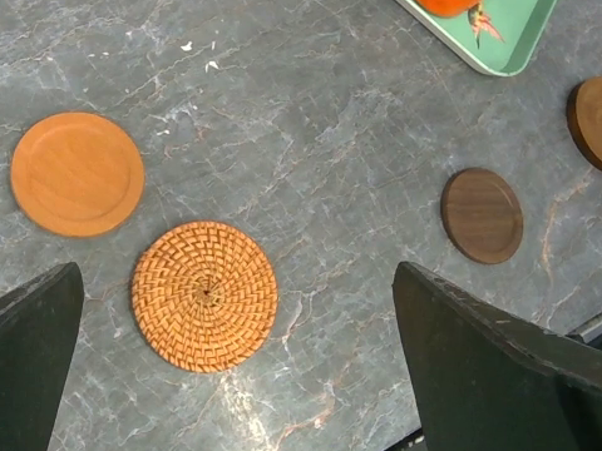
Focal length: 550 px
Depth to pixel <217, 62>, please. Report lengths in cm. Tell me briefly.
Roughly 43.2 centimeters.
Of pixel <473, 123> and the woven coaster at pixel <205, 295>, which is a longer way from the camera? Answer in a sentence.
Pixel <473, 123> is further.
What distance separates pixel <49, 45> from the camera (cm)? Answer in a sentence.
Its depth is about 37.5 centimeters.
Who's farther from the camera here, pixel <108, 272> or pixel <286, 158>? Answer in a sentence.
My answer is pixel <286, 158>.
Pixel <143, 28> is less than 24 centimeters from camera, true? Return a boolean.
false
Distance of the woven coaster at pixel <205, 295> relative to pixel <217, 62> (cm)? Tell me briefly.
About 18.9 centimeters.
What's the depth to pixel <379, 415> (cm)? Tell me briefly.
Roughly 43.2 centimeters.
